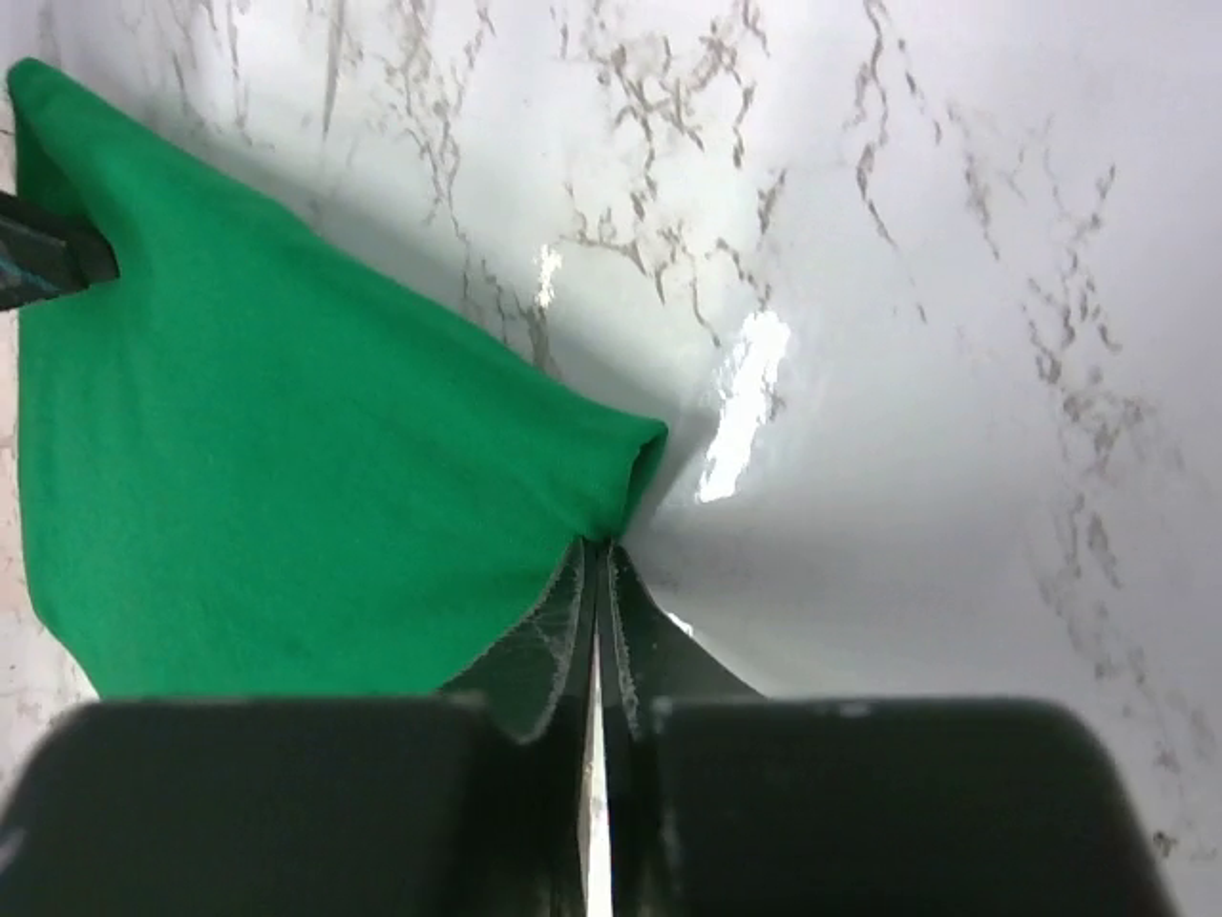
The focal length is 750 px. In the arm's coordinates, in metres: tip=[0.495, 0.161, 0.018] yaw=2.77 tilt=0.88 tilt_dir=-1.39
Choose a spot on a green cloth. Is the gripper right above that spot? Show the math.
Green cloth: at (298, 486)
Going straight down, the gripper lands at: (614, 557)
Gap right in the picture ≈ -0.090 m
Gap up in the picture ≈ 0.008 m
Picture right, in the arm's axes = (cos(yaw), sin(yaw)) = (cos(2.77), sin(2.77)) = (-0.932, 0.363)
Picture up, in the arm's axes = (-sin(yaw), cos(yaw)) = (-0.363, -0.932)
Move = gap right × picture right + gap up × picture up = -0.090 × (-0.932, 0.363) + 0.008 × (-0.363, -0.932) = (0.081, -0.040) m
Target = tip + move = (0.495, 0.161) + (0.081, -0.040) = (0.576, 0.121) m
Distance to move = √(0.081² + (-0.040)²) = 0.090 m
Lined up (within 0.02 m)? 0.090 ≥ 0.02, so no
